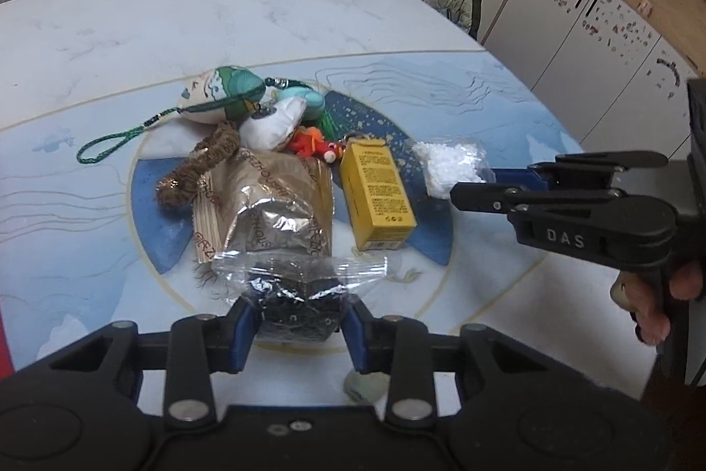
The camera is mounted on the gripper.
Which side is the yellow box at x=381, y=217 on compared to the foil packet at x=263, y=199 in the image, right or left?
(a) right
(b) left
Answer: (a) right
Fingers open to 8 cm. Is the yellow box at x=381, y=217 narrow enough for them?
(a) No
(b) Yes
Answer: (b) Yes
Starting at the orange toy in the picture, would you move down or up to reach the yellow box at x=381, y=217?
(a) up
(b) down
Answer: (b) down
